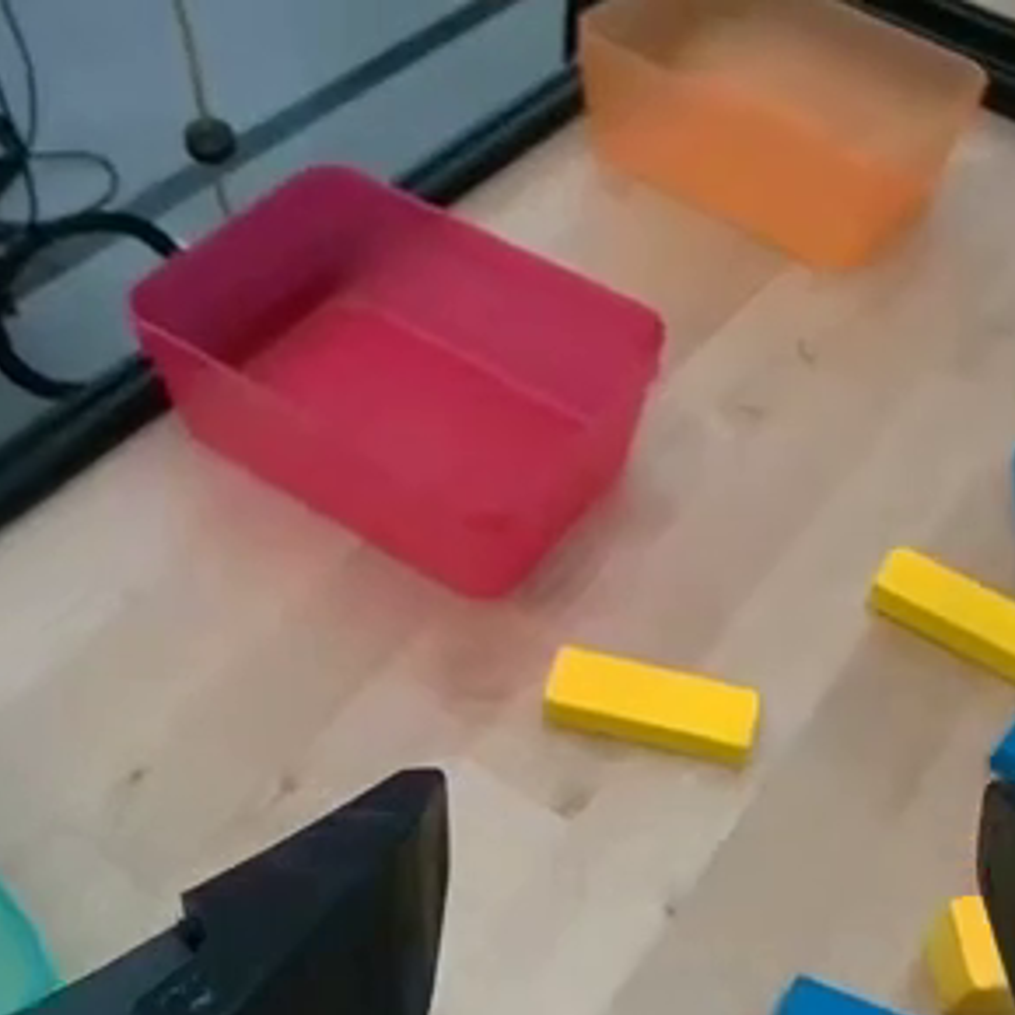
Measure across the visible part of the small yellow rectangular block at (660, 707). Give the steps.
Actual span ≈ 7.6 cm
Opposite edges: (547, 681), (755, 730)
Span in pixels = √((755 − 547)² + (730 − 681)²) = 214 px
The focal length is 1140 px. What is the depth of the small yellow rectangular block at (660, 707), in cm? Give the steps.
Depth = focal length × actual span ÷ span in pixels = 1140 × 7.6 ÷ 214 = 40.5 cm
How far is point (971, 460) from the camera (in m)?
0.513
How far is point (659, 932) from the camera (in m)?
0.375
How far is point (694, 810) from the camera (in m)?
0.402
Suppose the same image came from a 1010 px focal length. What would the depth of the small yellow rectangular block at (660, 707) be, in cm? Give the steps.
Depth = focal length × actual span ÷ span in pixels = 1010 × 7.6 ÷ 214 = 35.9 cm
